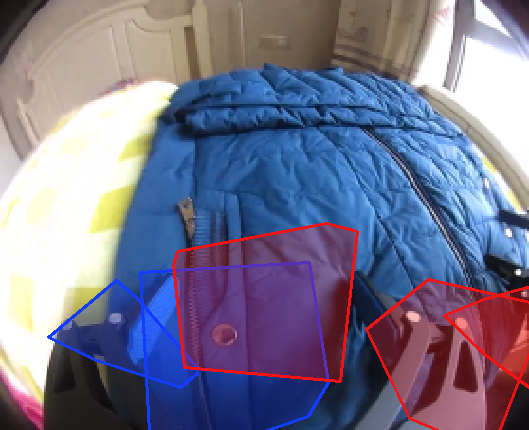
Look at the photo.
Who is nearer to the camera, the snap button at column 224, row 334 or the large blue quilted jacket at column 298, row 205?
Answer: The snap button
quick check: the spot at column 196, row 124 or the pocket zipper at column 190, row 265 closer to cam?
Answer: The pocket zipper at column 190, row 265
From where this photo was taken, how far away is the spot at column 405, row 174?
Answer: 157mm
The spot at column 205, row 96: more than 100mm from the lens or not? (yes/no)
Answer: Yes
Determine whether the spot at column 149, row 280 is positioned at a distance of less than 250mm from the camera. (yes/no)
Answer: Yes
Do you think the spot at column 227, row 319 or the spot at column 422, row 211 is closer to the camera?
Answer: The spot at column 227, row 319
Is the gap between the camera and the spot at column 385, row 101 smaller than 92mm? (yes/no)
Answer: No
